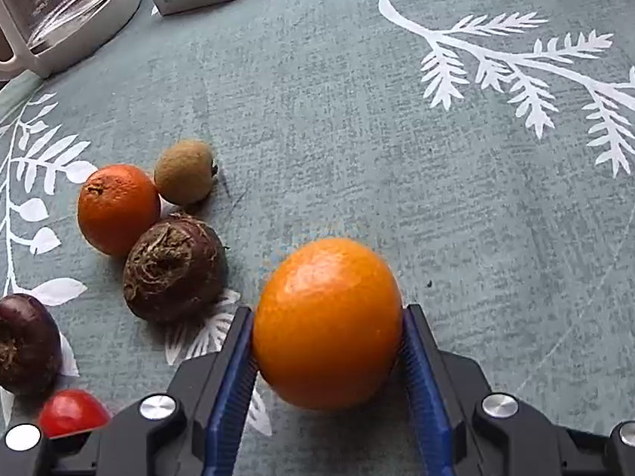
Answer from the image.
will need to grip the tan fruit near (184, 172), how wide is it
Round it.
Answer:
3 cm
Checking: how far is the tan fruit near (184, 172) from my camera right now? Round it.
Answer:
19 cm
